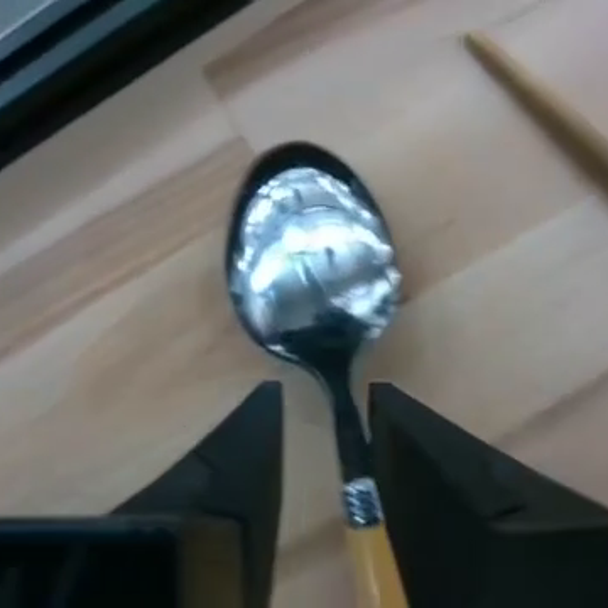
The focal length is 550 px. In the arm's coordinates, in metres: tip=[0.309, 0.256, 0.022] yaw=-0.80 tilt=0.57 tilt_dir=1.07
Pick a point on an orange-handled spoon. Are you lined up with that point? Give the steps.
Orange-handled spoon: pixel (316, 276)
Where the gripper would land: (330, 405)
Error right in the image ≈ -0.001 m
Error up in the image ≈ 0.026 m
Image right, in the arm's axes = (cos(yaw), sin(yaw)) = (cos(-0.80), sin(-0.80)) = (0.697, -0.717)
Image up, in the arm's axes = (-sin(yaw), cos(yaw)) = (0.717, 0.697)
Move = error right × image right + error up × image up = -0.001 × (0.697, -0.717) + 0.026 × (0.717, 0.697) = (0.018, 0.019) m
New position = tip + move = (0.309, 0.256) + (0.018, 0.019) = (0.327, 0.275) m
Distance to move = √(0.018² + 0.019²) = 0.026 m
Lined up (within 0.02 m)? 0.026 ≥ 0.02, so no
